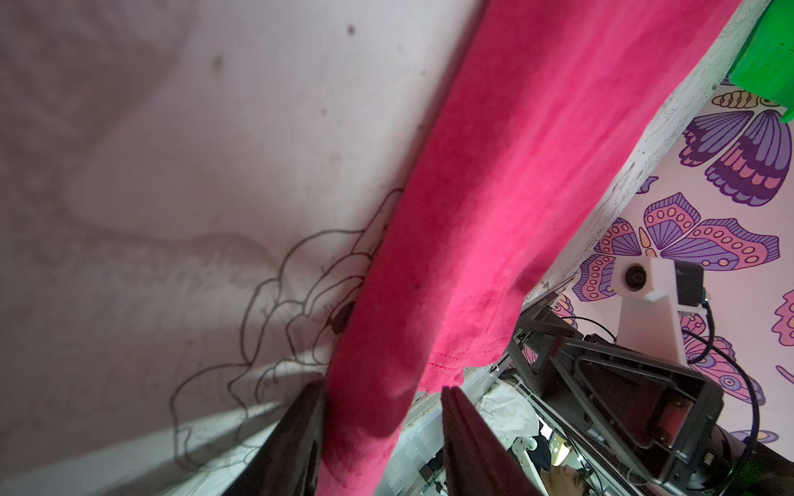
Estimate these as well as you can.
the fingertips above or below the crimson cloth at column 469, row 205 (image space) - Below
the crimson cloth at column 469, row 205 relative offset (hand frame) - Right 2.1 centimeters, up 6.4 centimeters, forward 0.4 centimeters
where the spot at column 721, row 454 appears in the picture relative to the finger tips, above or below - Below
